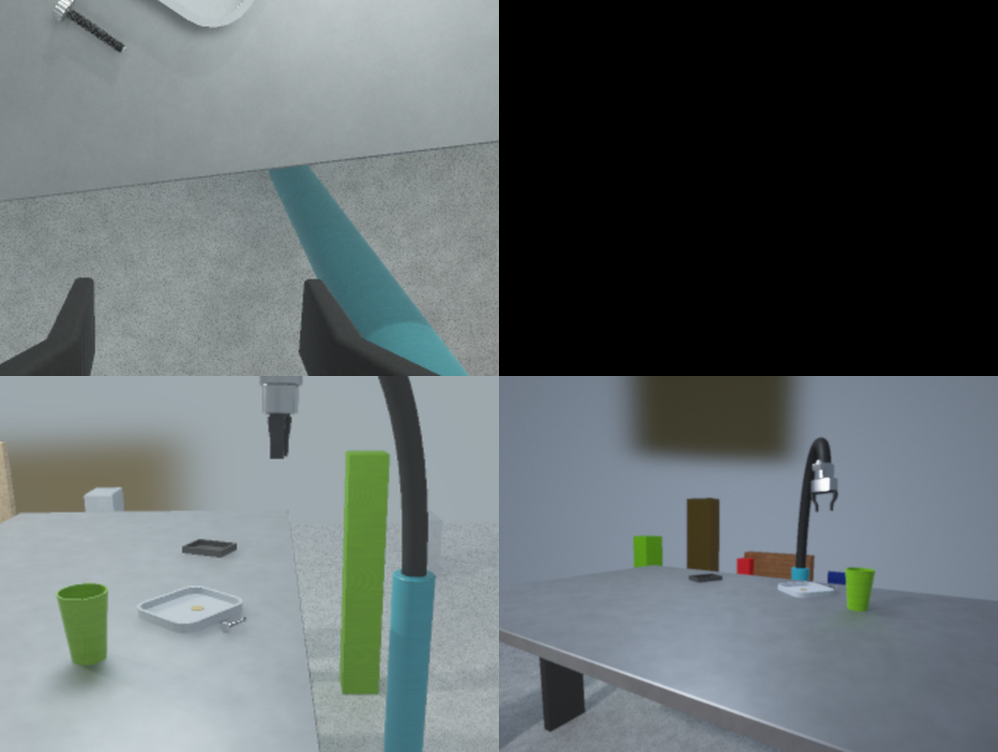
depth check: the surface at (x=152, y=277) vs the surface at (x=295, y=28), which is farther
the surface at (x=152, y=277)
Depth of the surface at (x=173, y=165) from the viewer? In m, please.
0.443 m
Work out how far the bolt at pixel (x=84, y=22) is from the surface at (x=2, y=152). In m, please.
0.120 m
